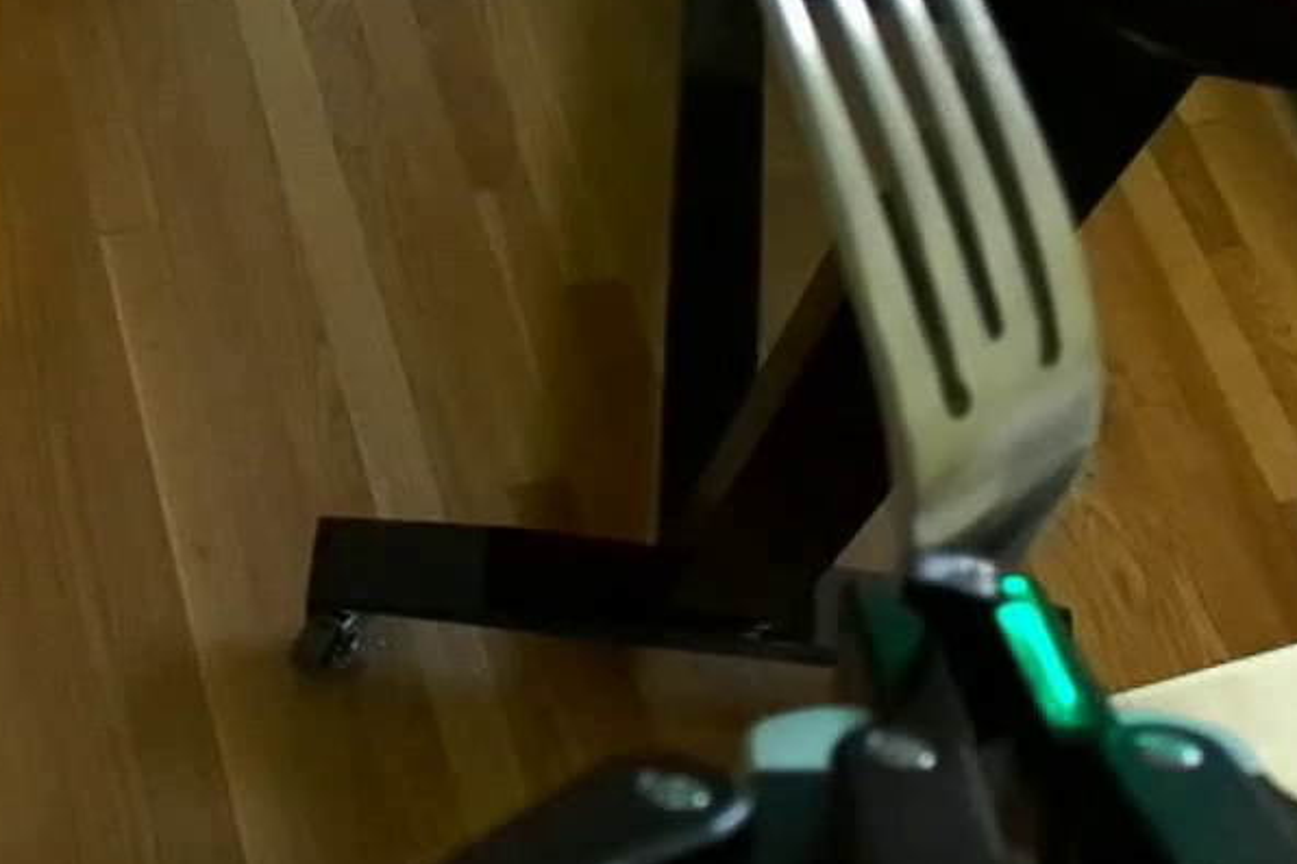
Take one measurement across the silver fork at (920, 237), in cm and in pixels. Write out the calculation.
Physical size ≈ 2.1 cm
Edge pixels: (840, 260), (1064, 197)
Apparent size = √((1064 − 840)² + (260 − 197)²) = 233 px
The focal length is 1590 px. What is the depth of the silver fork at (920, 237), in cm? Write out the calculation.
Distance = focal length × physical size / apparent size = 1590 × 2.1 / 233 = 14.3 cm
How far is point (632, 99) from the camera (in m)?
1.581
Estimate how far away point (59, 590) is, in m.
1.276
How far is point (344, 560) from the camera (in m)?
1.192
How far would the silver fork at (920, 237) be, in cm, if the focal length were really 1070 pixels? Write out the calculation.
Distance = focal length × physical size / apparent size = 1070 × 2.1 / 233 = 9.6 cm
